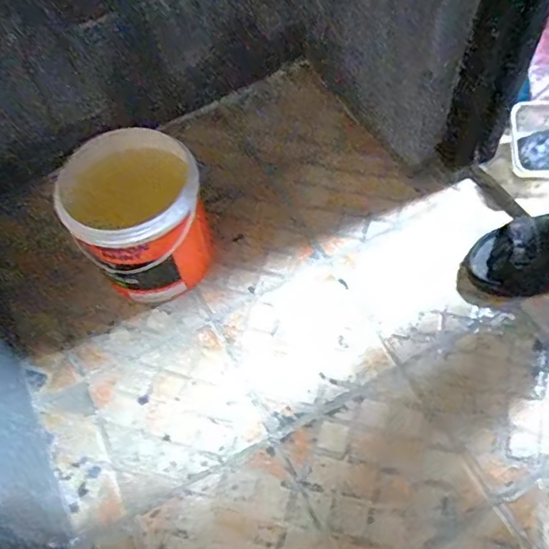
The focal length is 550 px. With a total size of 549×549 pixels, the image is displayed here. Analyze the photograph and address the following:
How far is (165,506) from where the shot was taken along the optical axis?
2.261 feet

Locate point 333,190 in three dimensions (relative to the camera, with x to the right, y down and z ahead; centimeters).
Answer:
(10.2, -14.6, 95.7)

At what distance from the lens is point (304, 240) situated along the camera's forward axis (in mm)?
905

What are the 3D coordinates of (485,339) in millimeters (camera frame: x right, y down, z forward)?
(296, 91, 770)

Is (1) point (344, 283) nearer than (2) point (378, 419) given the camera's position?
No

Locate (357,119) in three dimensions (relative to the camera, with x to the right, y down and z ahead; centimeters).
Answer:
(14.3, -26.7, 94.7)

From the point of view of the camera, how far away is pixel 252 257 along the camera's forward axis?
885 mm

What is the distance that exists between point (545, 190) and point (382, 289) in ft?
1.03

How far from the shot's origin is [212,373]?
77.7 cm

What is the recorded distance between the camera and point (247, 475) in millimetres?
700

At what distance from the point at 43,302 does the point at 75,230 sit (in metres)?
0.22

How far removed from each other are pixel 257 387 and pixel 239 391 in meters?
0.03

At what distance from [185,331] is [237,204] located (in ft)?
0.76

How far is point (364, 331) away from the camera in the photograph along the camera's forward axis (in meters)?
0.79

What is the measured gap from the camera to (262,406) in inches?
29.30

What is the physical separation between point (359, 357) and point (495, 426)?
0.639 ft

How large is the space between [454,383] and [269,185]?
42.9 centimetres

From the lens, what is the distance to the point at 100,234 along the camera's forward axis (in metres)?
0.66

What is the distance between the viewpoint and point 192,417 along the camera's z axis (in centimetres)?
74.1

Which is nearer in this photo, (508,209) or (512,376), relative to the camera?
(512,376)

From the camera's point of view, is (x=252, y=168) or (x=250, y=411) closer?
(x=250, y=411)
